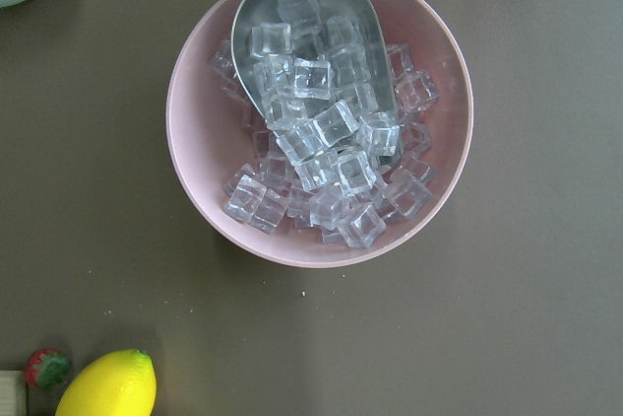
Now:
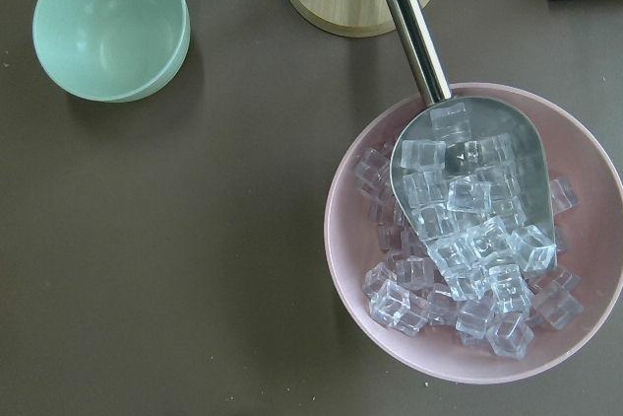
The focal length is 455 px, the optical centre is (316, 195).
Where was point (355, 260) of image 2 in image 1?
[221, 164]
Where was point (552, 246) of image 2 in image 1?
[395, 128]
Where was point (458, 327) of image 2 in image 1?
[313, 221]
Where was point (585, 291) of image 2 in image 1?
[437, 180]
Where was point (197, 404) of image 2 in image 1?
[75, 319]
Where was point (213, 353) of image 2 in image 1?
[90, 268]
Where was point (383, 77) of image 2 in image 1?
out of view
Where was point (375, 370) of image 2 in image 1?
[253, 281]
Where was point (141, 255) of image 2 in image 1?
[18, 170]
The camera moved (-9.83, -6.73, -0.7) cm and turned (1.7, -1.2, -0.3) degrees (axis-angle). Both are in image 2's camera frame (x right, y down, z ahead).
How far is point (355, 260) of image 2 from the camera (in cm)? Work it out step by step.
Same point in image 1: (221, 164)
Lens distortion: small
With the camera's turn undone = (221, 164) rotated by (-1.7, 1.2, 0.3) degrees = (231, 177)
Disparity in x = 231 - 355 = -124 px
Pixels from centre = 231 - 316 = -85 px
Depth = (focal length * move right - pixels from centre * move ahead) / disparity = (455 * (-9.83) - (-85) * (-0.7)) / (-124) = (-4472.65 - 59.5) / (-124) = -4532.15 / (-124) = 36.5 cm
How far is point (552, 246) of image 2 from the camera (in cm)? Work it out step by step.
Same point in image 1: (395, 128)
Lens distortion: small
With the camera's turn undone = (395, 128) rotated by (-1.7, 1.2, 0.3) degrees = (405, 142)
Disparity in x = 405 - 552 = -147 px
Pixels from centre = 405 - 316 = 89 px
Depth = (focal length * move right - pixels from centre * move ahead) / disparity = (455 * (-9.83) - 89 * (-0.7)) / (-147) = (-4472.65 - (-62.3)) / (-147) = -4410.35 / (-147) = 30.0 cm
